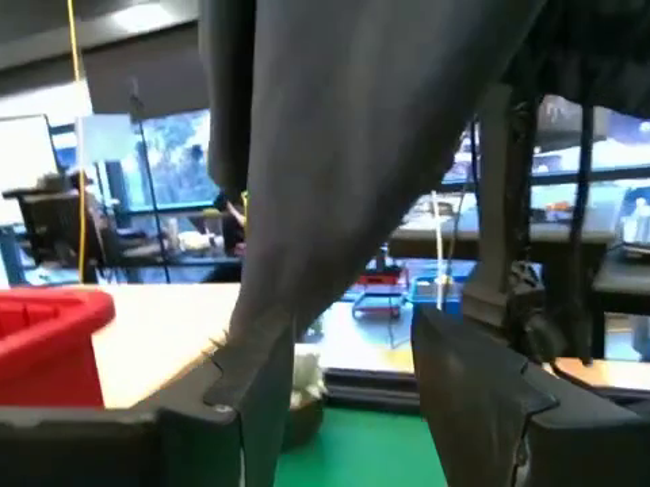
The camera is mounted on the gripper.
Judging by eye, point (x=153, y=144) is 3.42 m from the camera.
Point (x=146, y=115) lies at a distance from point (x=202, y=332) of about 3.11 m.
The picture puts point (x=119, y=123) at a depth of 3.07 m.
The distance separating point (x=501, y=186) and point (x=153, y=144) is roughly 3.43 m.
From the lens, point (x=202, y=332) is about 0.78 m away.
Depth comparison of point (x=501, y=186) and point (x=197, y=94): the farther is point (x=197, y=94).
